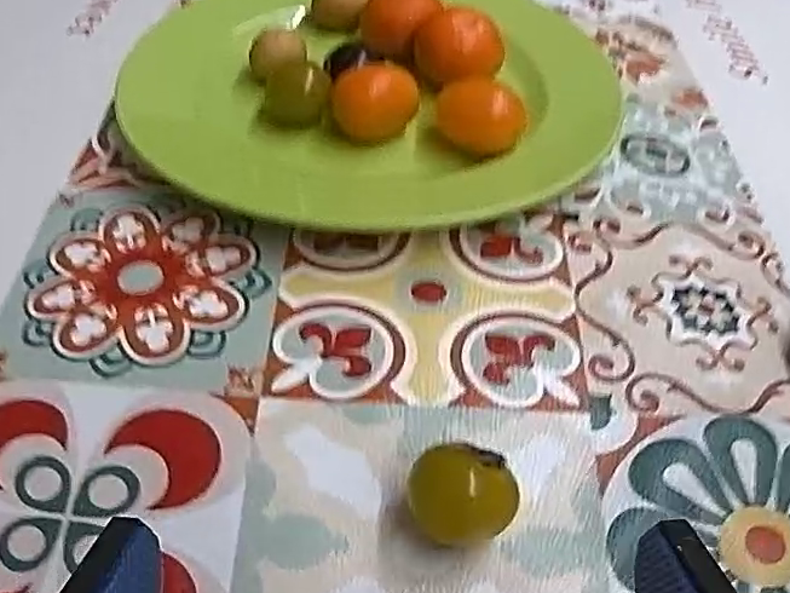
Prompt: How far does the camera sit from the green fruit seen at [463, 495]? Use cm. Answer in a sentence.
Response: Relative to the camera, the green fruit seen at [463, 495] sits at a depth of 17.8 cm.

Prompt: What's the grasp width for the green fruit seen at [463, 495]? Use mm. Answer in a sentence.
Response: For the green fruit seen at [463, 495], the width is 28 mm.

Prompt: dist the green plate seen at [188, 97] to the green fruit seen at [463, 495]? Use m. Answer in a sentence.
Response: The green plate seen at [188, 97] and the green fruit seen at [463, 495] are 0.216 m apart.

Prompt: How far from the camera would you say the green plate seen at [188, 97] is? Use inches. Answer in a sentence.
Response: Relative to the camera, the green plate seen at [188, 97] sits at a depth of 11.9 in.

